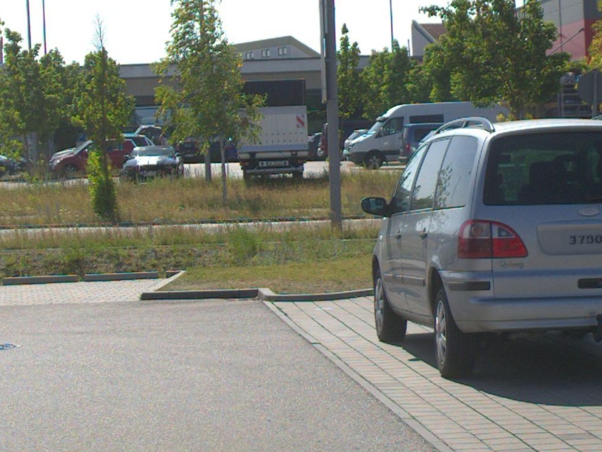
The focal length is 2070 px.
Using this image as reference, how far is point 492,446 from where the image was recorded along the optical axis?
36.4 feet

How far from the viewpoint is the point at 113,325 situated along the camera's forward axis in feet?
63.2

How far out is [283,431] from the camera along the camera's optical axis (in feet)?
38.1

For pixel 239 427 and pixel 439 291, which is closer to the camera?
pixel 239 427

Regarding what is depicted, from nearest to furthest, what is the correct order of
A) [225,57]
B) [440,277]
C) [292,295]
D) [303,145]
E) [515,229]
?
[515,229] → [440,277] → [292,295] → [225,57] → [303,145]

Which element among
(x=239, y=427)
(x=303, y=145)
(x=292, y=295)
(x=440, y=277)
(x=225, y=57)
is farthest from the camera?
(x=303, y=145)

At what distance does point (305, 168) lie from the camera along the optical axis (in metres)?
67.9

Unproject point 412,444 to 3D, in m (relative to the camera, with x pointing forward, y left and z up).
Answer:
(11.08, -0.59, -1.16)

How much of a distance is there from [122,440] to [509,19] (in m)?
22.8

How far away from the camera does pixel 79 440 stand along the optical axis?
36.7ft

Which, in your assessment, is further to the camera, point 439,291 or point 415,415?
point 439,291

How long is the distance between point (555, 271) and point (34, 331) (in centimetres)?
674

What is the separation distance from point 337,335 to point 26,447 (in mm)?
7247

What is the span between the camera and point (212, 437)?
1128cm

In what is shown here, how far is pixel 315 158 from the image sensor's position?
6766 centimetres

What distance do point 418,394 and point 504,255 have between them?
1064 mm

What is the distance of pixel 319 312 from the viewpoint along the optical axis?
20336mm

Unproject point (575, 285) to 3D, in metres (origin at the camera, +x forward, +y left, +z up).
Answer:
(13.48, -1.78, -0.38)

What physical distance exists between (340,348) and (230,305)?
15.9 ft

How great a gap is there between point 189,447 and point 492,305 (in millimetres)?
3138

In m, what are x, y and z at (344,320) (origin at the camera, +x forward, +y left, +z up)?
(19.37, -0.41, -0.87)

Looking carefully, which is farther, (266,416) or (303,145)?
(303,145)

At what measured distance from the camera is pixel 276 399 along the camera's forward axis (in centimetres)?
1311
